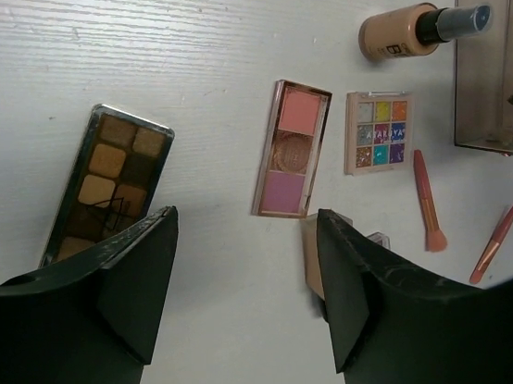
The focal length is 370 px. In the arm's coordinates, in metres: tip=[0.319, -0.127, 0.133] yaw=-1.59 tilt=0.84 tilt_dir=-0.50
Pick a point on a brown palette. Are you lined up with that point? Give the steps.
Brown palette: pixel (108, 180)
Where the gripper would land if lowered straight down: (175, 173)
Gap right in the picture ≈ -0.044 m
Gap up in the picture ≈ -0.002 m
Picture right, in the arm's axes = (cos(yaw), sin(yaw)) = (cos(-1.59), sin(-1.59)) = (-0.019, -1.000)
Picture up, in the arm's axes = (-sin(yaw), cos(yaw)) = (1.000, -0.019)
Move = gap right * picture right + gap up * picture up = -0.044 * (-0.019, -1.000) + (-0.002) * (1.000, -0.019) = (-0.001, 0.044) m
Goal = tip + move = (0.319, -0.127) + (-0.001, 0.044) = (0.318, -0.083) m
Length of the move = sqrt((-0.001)^2 + 0.044^2) = 0.044 m
Lined up (within 0.02 m)? 0.044 >= 0.02, so no
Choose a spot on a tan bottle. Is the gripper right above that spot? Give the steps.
Tan bottle: pixel (405, 30)
Where the gripper would land if lowered straight down: (175, 173)
Gap right in the picture ≈ 0.153 m
Gap up in the picture ≈ 0.099 m
Picture right, in the arm's axes = (cos(yaw), sin(yaw)) = (cos(-1.59), sin(-1.59)) = (-0.019, -1.000)
Picture up, in the arm's axes = (-sin(yaw), cos(yaw)) = (1.000, -0.019)
Move = gap right * picture right + gap up * picture up = 0.153 * (-0.019, -1.000) + 0.099 * (1.000, -0.019) = (0.096, -0.155) m
Goal = tip + move = (0.319, -0.127) + (0.096, -0.155) = (0.415, -0.282) m
Length of the move = sqrt(0.096^2 + (-0.155)^2) = 0.182 m
Lined up (within 0.02 m)? 0.182 >= 0.02, so no
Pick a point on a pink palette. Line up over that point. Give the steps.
Pink palette: pixel (291, 148)
Where the gripper would land if lowered straight down: (175, 173)
Gap right in the picture ≈ 0.088 m
Gap up in the picture ≈ 0.014 m
Picture right, in the arm's axes = (cos(yaw), sin(yaw)) = (cos(-1.59), sin(-1.59)) = (-0.019, -1.000)
Picture up, in the arm's axes = (-sin(yaw), cos(yaw)) = (1.000, -0.019)
Move = gap right * picture right + gap up * picture up = 0.088 * (-0.019, -1.000) + 0.014 * (1.000, -0.019) = (0.012, -0.088) m
Goal = tip + move = (0.319, -0.127) + (0.012, -0.088) = (0.331, -0.215) m
Length of the move = sqrt(0.012^2 + (-0.088)^2) = 0.089 m
Lined up to begin with (within 0.02 m)? 0.089 >= 0.02, so no
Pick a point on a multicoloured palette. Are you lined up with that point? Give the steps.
Multicoloured palette: pixel (378, 132)
Where the gripper would land if lowered straight down: (175, 173)
Gap right in the picture ≈ 0.175 m
Gap up in the picture ≈ 0.024 m
Picture right, in the arm's axes = (cos(yaw), sin(yaw)) = (cos(-1.59), sin(-1.59)) = (-0.019, -1.000)
Picture up, in the arm's axes = (-sin(yaw), cos(yaw)) = (1.000, -0.019)
Move = gap right * picture right + gap up * picture up = 0.175 * (-0.019, -1.000) + 0.024 * (1.000, -0.019) = (0.021, -0.175) m
Goal = tip + move = (0.319, -0.127) + (0.021, -0.175) = (0.340, -0.302) m
Length of the move = sqrt(0.021^2 + (-0.175)^2) = 0.176 m
Lined up (within 0.02 m)? 0.176 >= 0.02, so no
